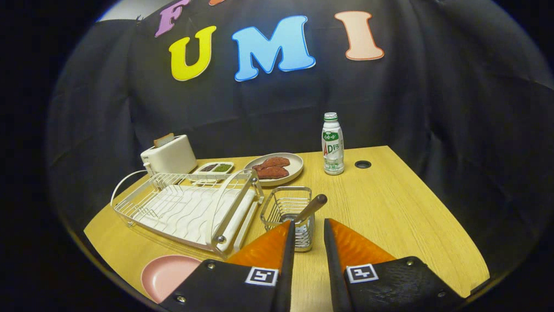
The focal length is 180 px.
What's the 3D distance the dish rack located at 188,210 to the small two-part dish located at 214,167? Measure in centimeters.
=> Roughly 27.7 centimeters
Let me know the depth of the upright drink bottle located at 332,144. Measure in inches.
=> Roughly 17.7 inches
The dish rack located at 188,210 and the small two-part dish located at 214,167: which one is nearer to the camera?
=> The dish rack
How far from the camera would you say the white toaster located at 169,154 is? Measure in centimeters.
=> Roughly 55.9 centimeters
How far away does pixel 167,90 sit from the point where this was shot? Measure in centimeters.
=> Roughly 73.0 centimeters
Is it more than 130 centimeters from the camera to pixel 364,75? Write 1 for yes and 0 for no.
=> 0
